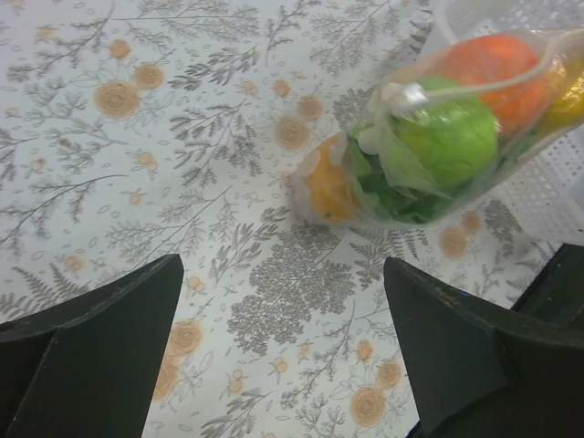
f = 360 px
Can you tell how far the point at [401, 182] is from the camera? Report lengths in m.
approx. 0.234 m
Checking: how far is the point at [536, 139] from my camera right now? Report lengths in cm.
approx. 24.1 cm
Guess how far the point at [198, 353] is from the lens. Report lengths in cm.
approx. 33.4 cm
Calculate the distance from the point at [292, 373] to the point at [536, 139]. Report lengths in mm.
approx. 288 mm
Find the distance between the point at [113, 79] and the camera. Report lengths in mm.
approx. 355 mm
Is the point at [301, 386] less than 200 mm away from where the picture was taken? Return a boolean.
false
